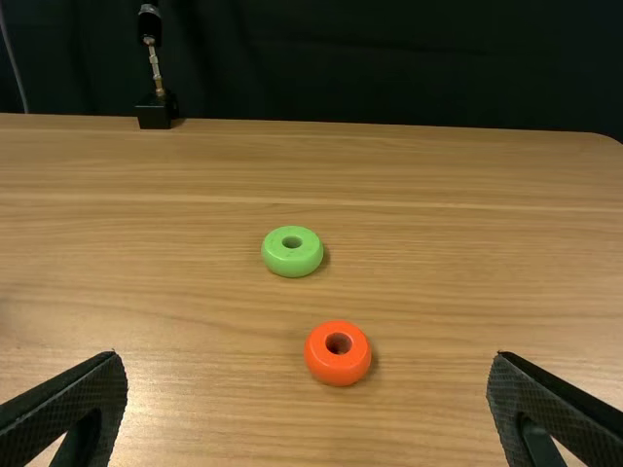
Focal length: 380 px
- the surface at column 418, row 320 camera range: 0.286 m
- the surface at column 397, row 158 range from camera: 0.502 m
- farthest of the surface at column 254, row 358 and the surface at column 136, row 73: the surface at column 136, row 73
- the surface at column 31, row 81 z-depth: 0.706 m
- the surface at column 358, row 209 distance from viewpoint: 0.403 m
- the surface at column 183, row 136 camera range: 0.540 m
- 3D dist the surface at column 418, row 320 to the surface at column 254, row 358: 0.125 m
